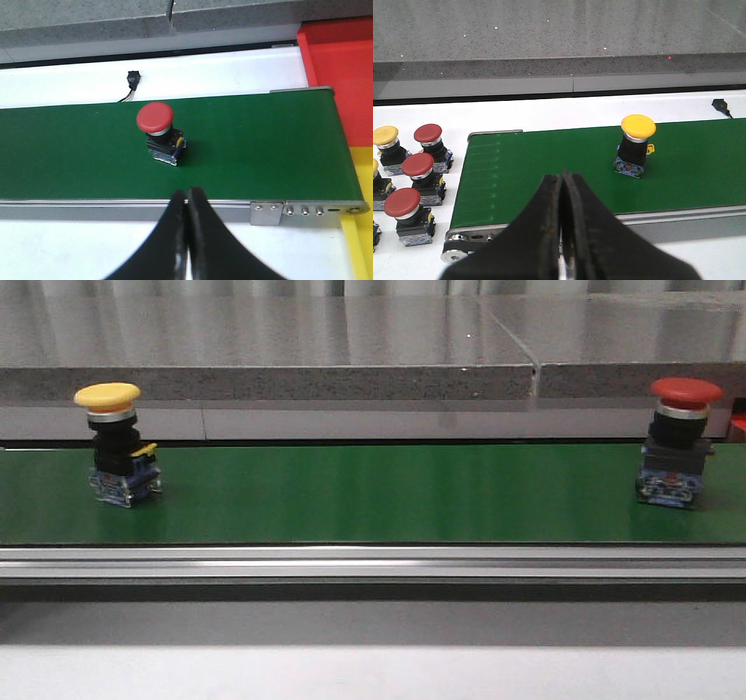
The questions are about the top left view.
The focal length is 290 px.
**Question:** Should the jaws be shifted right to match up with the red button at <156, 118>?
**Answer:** Nope.

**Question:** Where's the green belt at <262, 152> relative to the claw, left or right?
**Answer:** It's right for the green belt at <262, 152>.

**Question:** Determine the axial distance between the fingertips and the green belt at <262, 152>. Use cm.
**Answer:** Something like 20.4 centimeters.

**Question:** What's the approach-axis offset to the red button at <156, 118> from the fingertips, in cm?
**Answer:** I'd say 17.4 centimeters.

